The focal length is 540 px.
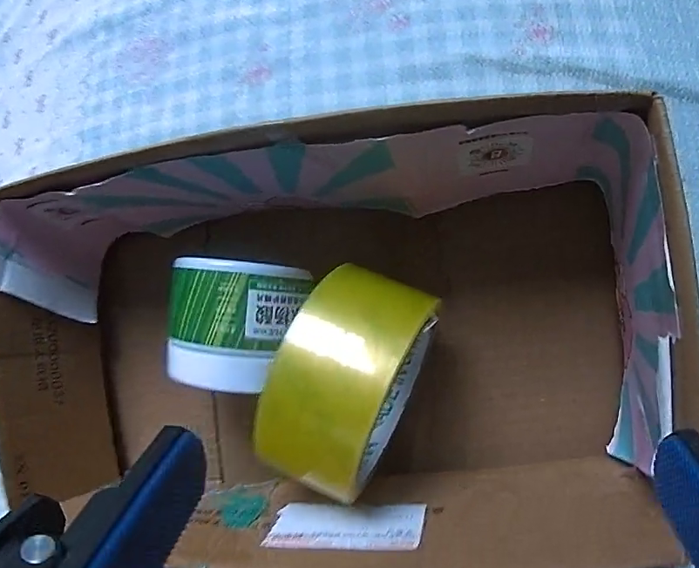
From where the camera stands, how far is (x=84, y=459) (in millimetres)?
269

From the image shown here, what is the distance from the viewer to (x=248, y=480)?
0.911ft

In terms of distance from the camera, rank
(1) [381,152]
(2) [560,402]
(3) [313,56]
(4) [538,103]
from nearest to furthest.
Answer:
(4) [538,103] < (1) [381,152] < (2) [560,402] < (3) [313,56]

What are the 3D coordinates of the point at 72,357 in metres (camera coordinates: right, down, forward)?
(-0.160, 0.041, 0.276)

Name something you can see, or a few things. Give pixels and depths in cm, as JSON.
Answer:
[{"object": "open cardboard box", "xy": [686, 294], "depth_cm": 14.2}, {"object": "green label", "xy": [225, 323], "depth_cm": 22.2}]

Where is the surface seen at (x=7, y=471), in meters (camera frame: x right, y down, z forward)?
(-0.178, 0.093, 0.220)

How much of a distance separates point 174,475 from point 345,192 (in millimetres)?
160

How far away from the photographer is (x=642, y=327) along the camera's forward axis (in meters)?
0.186

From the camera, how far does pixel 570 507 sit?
185 millimetres

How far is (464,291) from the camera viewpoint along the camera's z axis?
0.250 meters

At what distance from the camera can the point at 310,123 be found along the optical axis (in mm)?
180

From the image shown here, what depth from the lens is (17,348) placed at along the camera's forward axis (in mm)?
241

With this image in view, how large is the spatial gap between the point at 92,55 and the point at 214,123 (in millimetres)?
138

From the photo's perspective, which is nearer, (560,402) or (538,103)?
(538,103)

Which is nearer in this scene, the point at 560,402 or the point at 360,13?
the point at 560,402

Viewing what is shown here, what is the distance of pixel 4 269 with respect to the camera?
0.235m

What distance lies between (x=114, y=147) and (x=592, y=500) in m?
0.334

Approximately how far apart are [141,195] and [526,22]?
214mm
